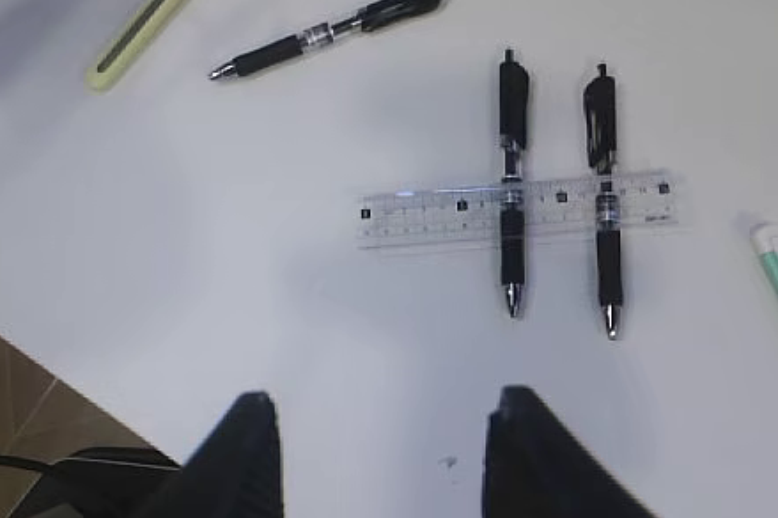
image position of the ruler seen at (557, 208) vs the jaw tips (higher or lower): higher
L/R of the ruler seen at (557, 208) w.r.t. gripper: right
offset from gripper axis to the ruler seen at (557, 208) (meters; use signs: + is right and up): [0.098, -0.098]
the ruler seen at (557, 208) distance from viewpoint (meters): 0.441
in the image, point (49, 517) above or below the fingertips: below
